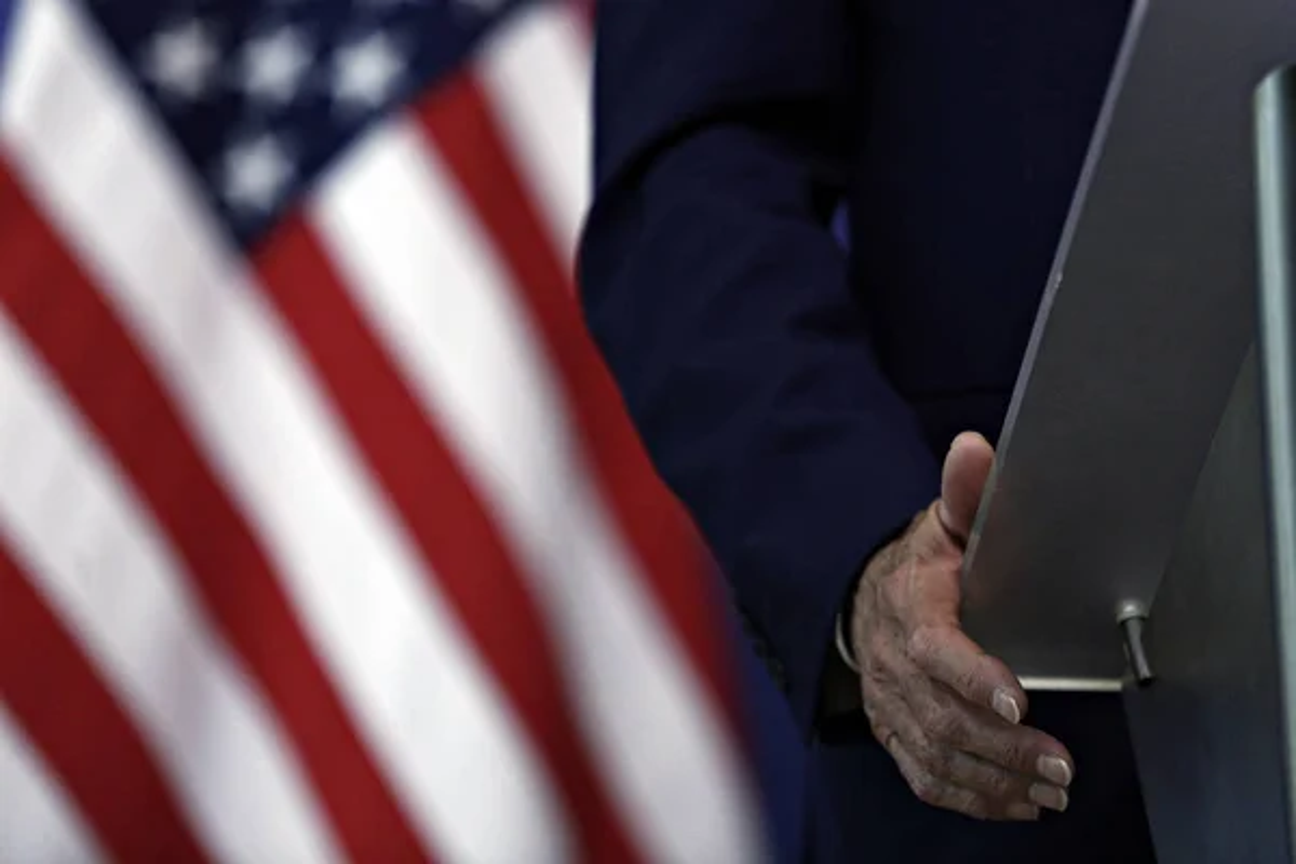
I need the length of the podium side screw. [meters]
0.04 m.
